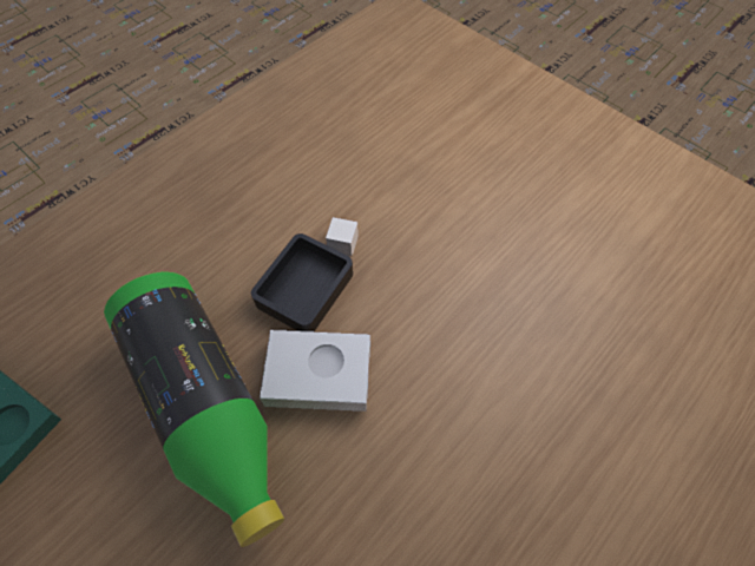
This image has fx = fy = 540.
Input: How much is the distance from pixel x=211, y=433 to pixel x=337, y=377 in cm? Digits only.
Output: 10
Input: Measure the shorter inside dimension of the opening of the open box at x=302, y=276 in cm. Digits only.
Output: 5
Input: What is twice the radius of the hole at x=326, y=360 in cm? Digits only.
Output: 3
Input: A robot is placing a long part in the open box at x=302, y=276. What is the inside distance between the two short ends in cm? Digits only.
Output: 6
